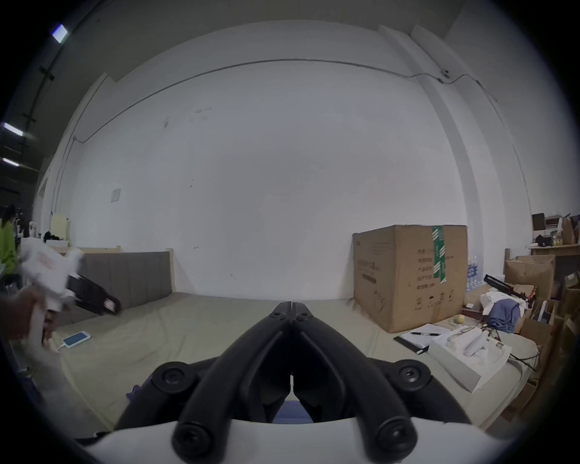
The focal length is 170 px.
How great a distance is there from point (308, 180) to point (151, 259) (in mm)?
1364

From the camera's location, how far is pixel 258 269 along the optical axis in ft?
4.15

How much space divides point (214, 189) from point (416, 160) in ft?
6.25

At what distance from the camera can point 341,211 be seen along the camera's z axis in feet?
4.21

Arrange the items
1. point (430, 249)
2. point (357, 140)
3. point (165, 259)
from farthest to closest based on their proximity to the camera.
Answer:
point (357, 140) → point (165, 259) → point (430, 249)

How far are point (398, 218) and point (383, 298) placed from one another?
0.83 metres

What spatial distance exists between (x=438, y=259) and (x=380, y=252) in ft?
1.02

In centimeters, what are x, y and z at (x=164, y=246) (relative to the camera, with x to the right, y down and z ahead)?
(-114.0, 13.4, 130.0)

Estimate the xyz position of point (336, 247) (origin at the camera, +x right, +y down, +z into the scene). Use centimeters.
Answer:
(34.9, 11.7, 126.3)

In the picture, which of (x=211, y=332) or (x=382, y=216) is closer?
(x=211, y=332)

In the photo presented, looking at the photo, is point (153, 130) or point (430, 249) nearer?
point (430, 249)

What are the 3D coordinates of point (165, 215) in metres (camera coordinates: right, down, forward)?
(-1.145, -0.155, 1.323)

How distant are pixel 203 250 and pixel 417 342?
1.49 metres

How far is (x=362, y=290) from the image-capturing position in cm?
103.7

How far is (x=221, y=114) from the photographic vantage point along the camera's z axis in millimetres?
1392

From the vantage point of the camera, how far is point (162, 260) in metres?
1.14

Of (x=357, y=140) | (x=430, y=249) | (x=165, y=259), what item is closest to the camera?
(x=430, y=249)

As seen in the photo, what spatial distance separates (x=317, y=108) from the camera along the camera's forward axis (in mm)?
1364

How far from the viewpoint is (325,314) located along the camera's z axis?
0.92 m

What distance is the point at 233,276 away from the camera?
126.7 centimetres

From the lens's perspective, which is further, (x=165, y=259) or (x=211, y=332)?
(x=165, y=259)

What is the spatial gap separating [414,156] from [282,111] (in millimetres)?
1371

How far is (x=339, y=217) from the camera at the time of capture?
4.196ft
